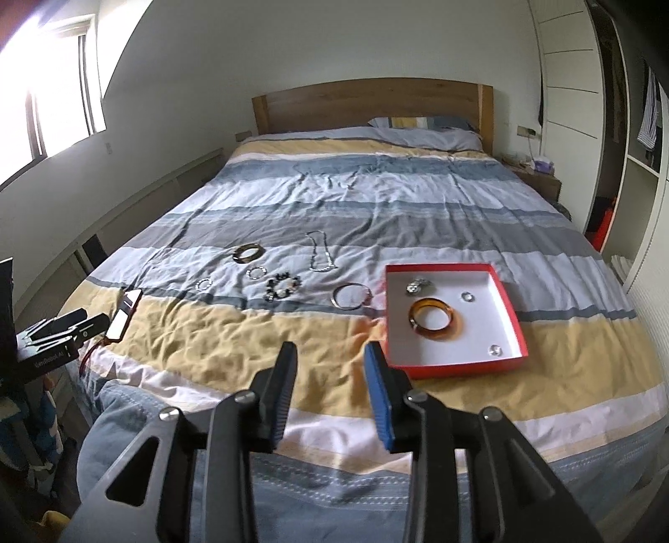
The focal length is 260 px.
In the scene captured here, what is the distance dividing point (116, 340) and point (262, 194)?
730 millimetres

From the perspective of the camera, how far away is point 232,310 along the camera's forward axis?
17.99 inches

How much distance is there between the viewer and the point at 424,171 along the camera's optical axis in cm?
98.3

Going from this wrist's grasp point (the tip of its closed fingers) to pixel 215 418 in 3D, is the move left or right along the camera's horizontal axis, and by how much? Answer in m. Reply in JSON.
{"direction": "left", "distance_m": 0.037}

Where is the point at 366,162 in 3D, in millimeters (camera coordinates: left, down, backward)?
(-174, -580, -1147)

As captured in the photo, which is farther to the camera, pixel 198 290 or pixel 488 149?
pixel 488 149

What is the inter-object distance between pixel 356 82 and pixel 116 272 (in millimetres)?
1863

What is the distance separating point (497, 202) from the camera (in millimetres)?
690

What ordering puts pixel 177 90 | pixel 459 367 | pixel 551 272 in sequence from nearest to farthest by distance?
1. pixel 459 367
2. pixel 551 272
3. pixel 177 90

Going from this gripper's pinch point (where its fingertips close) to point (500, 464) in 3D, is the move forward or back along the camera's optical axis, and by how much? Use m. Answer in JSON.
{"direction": "back", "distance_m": 0.083}

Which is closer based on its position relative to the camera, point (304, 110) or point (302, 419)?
point (302, 419)

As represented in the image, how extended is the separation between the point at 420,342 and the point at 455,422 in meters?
0.308

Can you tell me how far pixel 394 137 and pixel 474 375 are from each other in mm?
1543

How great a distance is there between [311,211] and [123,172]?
1404mm

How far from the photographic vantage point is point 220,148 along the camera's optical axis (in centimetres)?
202.0

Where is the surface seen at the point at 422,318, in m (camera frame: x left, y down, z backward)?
(-0.149, 0.059, -0.394)

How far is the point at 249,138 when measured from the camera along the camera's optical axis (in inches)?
63.56

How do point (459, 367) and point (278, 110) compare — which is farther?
point (278, 110)

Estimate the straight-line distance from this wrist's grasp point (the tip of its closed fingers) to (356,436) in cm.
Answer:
19.8

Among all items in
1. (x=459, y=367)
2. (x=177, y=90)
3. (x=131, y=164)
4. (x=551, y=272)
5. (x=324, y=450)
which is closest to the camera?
(x=324, y=450)

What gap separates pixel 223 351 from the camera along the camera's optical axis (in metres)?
0.375

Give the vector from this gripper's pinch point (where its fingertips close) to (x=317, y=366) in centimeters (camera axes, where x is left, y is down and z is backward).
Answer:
(1.9, 8.1, -21.0)

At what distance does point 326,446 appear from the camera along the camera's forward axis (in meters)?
0.254

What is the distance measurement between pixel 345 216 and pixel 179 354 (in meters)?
0.543

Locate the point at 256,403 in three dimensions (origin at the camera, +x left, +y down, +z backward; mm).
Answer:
(25, 40, -76)

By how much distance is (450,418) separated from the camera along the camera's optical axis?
0.065 m

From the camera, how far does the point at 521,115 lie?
125.1cm
